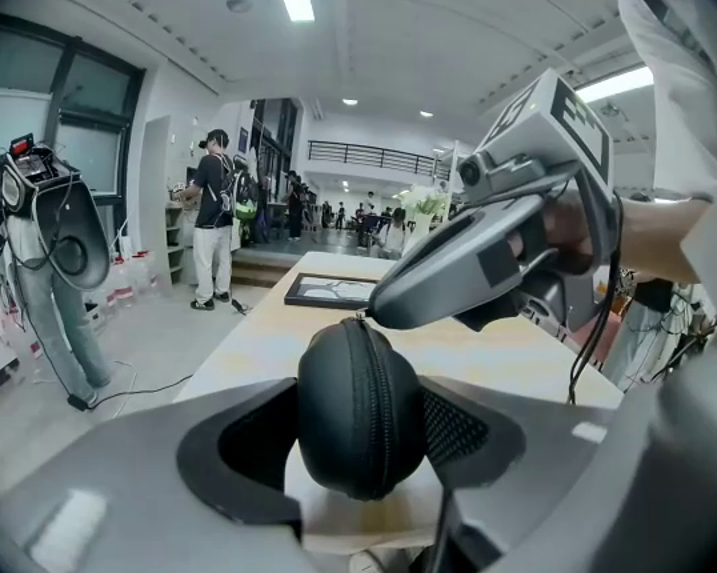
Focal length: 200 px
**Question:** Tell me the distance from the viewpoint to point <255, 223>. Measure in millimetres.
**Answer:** 3293 millimetres.

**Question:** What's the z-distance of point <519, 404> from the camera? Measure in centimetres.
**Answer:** It's about 6.1 centimetres away.

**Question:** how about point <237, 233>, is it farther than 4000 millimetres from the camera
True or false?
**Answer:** False.

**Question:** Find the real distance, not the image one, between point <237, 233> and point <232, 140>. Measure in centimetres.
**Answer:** Straight line: 170.2 centimetres.

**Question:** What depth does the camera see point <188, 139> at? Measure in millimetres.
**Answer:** Roughly 1389 millimetres from the viewpoint.

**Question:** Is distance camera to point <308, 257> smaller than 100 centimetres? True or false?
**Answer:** True.

